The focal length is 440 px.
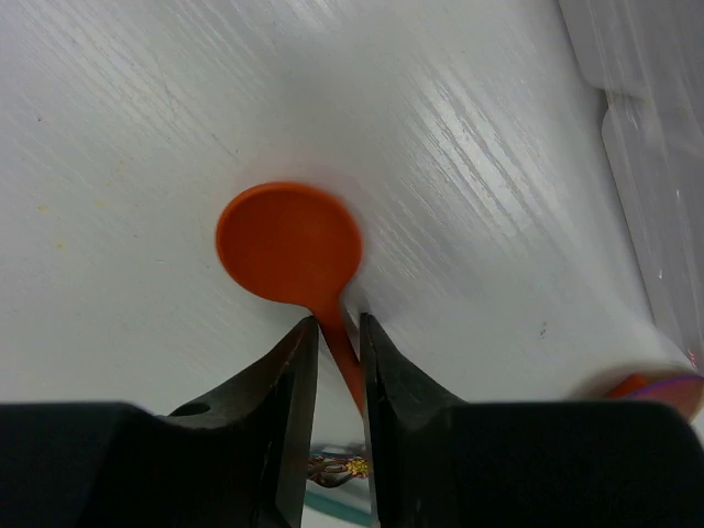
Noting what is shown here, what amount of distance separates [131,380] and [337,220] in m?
0.105

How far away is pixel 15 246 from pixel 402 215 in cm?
12.5

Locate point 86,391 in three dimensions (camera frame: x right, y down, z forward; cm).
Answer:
(-10.5, 4.8, 16.8)

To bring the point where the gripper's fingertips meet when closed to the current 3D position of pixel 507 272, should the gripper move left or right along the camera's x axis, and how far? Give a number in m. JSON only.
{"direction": "right", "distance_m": 0.055}

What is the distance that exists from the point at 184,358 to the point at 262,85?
3.97 inches

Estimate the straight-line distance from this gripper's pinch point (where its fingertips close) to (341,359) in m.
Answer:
0.014

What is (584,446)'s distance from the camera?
3.1 centimetres

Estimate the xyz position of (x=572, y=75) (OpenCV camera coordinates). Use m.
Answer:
(0.058, -0.051, 0.115)

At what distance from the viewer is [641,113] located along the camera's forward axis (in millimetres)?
97

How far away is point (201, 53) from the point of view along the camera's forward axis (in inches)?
4.45

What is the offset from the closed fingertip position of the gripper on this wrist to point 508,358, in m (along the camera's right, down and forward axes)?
(0.062, 0.014, 0.009)

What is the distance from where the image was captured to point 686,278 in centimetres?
11.1

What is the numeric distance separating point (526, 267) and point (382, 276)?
47 millimetres

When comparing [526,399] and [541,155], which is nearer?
[541,155]

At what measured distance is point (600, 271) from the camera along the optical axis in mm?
142

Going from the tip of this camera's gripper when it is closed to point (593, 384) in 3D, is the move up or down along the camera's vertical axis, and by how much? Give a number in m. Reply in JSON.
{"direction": "down", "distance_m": 0.026}

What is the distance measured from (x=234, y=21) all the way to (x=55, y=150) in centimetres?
6.5

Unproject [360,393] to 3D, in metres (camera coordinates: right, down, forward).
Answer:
(0.002, 0.047, 0.163)

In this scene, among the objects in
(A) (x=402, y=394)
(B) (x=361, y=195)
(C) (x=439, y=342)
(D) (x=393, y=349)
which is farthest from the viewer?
(C) (x=439, y=342)

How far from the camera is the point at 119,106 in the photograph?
0.119 metres

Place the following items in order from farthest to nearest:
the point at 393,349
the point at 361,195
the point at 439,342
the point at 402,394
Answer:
1. the point at 439,342
2. the point at 361,195
3. the point at 393,349
4. the point at 402,394

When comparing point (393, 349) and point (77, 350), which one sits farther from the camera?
point (77, 350)

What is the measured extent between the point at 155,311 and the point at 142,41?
0.085 meters

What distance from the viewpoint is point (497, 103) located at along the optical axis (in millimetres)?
118

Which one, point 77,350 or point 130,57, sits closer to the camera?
point 130,57

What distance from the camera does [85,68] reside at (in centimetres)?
11.5

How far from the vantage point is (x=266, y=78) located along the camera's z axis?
116 millimetres
